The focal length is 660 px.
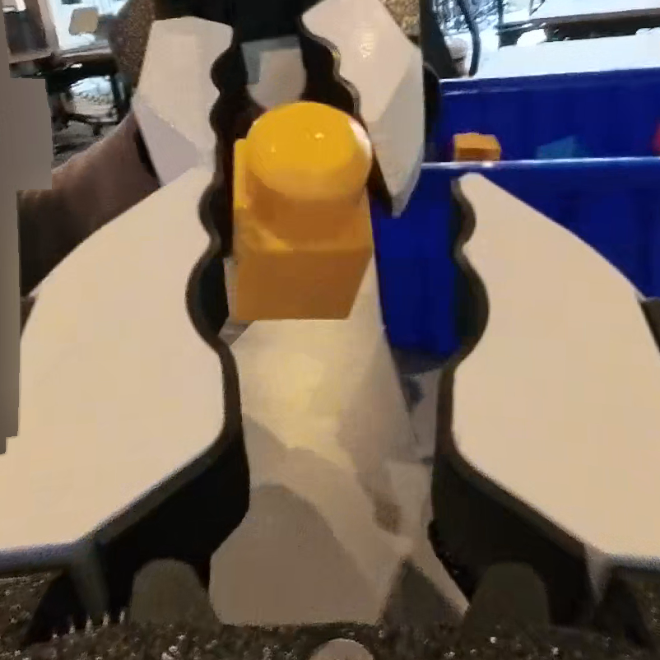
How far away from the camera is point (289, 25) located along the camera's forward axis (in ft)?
0.705

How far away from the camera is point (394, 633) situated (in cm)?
5.6

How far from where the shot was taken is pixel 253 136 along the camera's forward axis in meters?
0.134

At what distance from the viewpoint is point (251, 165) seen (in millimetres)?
135

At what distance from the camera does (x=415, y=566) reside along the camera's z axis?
0.759ft

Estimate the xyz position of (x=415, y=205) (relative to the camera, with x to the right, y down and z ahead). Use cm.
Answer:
(3.9, -6.2, 30.4)

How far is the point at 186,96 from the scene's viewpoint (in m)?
0.170

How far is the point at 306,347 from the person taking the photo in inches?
14.41

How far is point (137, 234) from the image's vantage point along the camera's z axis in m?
0.103

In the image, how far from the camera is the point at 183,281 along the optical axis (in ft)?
0.310

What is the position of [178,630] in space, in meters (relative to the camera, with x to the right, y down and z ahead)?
(-0.012, 0.022, 0.056)
